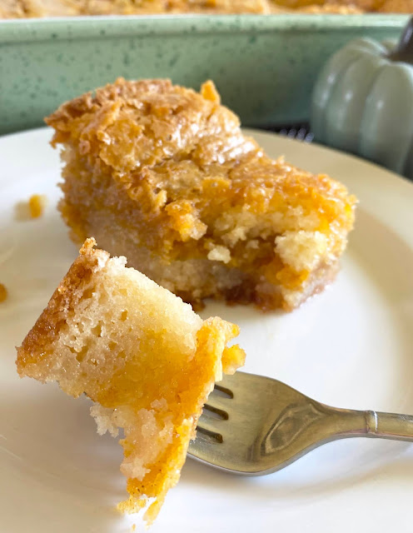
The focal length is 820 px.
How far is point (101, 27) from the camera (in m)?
0.221
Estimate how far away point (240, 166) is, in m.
0.192
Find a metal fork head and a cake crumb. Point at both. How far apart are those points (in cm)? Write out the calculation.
Metal fork head: at (250, 424), depth ≈ 15.7 cm
Cake crumb: at (30, 208), depth ≈ 21.2 cm
Difference in the image plane ≈ 7.0 cm
Depth difference = 21.2 - 15.7 = 5.5 cm
Straight-line distance = √(difference in the image plane² + depth difference²) = √(7.0² + 5.5²) = 8.9 cm
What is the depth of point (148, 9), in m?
0.260
